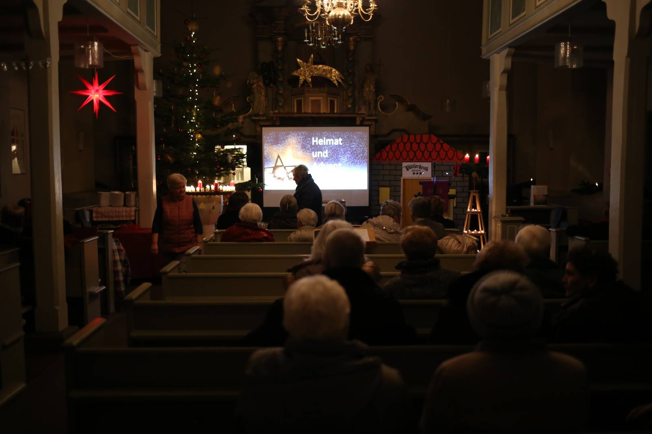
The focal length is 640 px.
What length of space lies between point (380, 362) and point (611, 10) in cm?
471

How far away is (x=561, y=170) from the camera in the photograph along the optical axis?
14.1 meters

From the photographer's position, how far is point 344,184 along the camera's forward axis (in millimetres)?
13984

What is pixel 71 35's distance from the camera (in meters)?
8.62

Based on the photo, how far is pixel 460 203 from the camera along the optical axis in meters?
13.2

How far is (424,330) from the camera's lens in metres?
3.37

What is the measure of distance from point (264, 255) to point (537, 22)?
4157mm

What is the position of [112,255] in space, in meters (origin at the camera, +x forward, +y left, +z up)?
(6.49, 2.18, -0.40)

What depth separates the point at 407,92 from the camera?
48.7 feet

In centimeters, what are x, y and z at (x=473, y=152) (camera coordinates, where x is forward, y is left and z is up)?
(1462, -338, 148)

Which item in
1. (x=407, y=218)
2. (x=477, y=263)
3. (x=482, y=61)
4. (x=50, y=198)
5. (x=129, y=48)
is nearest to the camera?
(x=477, y=263)

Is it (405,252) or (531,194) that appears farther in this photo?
(531,194)

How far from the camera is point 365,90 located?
14203 millimetres

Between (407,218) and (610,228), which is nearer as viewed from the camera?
(610,228)

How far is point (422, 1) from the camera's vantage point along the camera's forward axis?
1476cm

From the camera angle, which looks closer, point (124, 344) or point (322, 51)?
point (124, 344)

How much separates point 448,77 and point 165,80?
6415mm

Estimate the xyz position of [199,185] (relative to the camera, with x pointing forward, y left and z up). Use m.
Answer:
(10.95, 2.18, 0.54)

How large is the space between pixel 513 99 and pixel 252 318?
1261 centimetres

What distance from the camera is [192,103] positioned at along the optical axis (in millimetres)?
11703

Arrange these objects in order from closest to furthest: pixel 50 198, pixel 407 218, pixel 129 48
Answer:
pixel 50 198 → pixel 129 48 → pixel 407 218

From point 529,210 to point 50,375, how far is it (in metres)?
7.09

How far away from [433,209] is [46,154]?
350 centimetres
